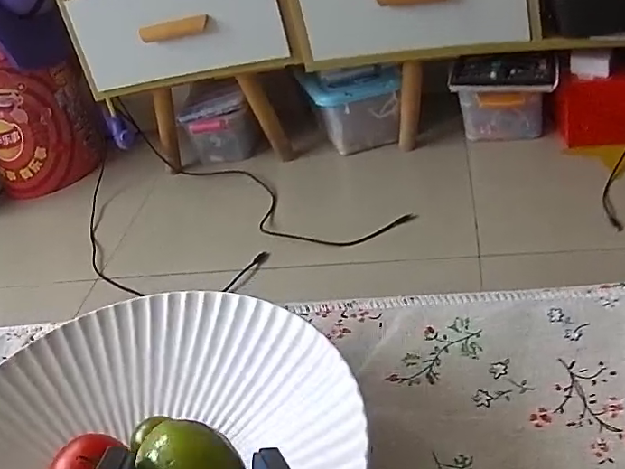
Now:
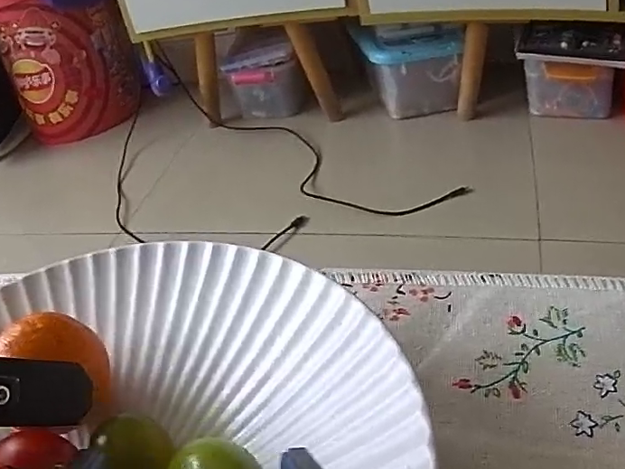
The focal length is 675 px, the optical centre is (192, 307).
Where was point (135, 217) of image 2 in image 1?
[110, 263]
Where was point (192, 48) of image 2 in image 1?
[151, 101]
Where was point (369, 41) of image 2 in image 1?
[314, 85]
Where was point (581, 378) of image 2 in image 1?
[480, 366]
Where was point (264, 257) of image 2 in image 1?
[243, 299]
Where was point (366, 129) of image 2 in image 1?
[316, 167]
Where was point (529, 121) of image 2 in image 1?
[466, 146]
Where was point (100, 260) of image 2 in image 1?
[120, 309]
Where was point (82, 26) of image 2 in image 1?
[46, 86]
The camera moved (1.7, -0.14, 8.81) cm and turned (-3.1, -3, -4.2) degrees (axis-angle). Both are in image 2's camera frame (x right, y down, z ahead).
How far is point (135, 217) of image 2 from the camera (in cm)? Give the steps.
Same point in image 1: (110, 263)
Lens distortion: small
Corrected for the turn = (110, 263) rotated by (3.1, 3, 4.2) degrees = (150, 222)
Parallax in x = 150 - 135 = 15 px
Pixels from centre = 150 - 192 = -42 px
Depth = (focal length · move right - pixels from centre · move ahead) / parallax = (675 · 1.7 - (-42) · 8.81) / 15 = (1147.5 - (-370.02)) / 15 = 1517.52 / 15 = 101.2 cm
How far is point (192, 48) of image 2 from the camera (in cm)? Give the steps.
Same point in image 1: (151, 101)
Lens distortion: too large to triangulate
Depth ≈ 108.1 cm
